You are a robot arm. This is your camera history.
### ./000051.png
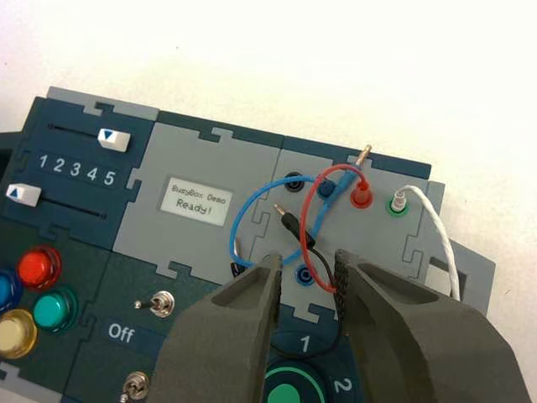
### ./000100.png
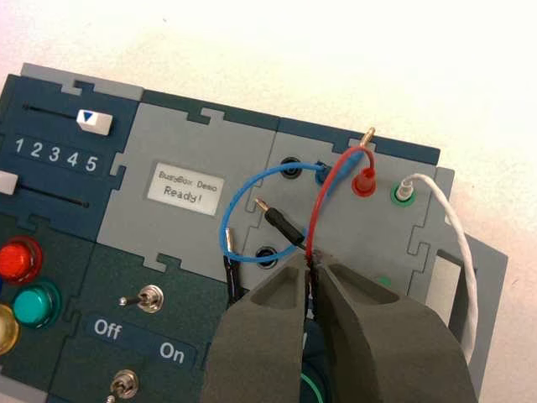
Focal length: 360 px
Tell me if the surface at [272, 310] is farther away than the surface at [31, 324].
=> no
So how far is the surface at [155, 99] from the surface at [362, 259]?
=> 172 mm
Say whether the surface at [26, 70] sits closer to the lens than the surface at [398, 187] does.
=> no
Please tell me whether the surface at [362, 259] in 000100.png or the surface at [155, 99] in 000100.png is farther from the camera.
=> the surface at [155, 99] in 000100.png
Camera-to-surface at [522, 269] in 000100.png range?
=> 263 mm
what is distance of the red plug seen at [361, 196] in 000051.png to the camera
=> 223 mm
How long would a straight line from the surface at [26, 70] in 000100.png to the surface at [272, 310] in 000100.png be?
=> 284 mm
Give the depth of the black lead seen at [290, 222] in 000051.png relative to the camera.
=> 225 mm
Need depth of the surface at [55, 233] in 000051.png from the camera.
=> 269 mm
